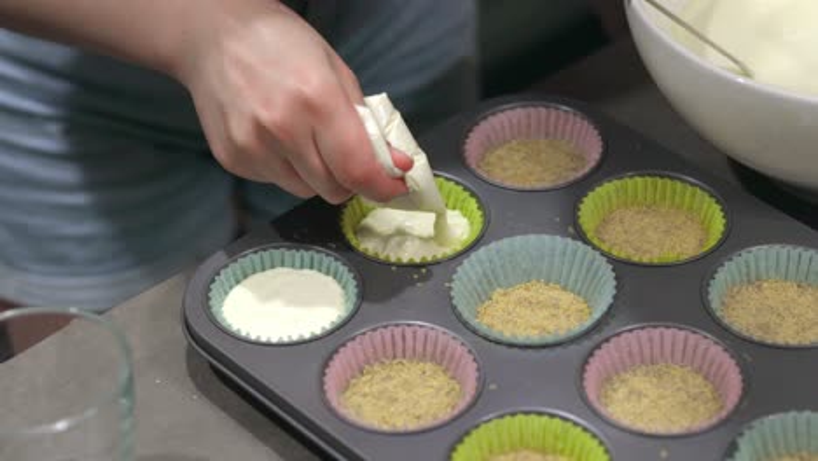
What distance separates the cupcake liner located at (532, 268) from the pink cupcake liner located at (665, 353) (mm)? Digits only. 83
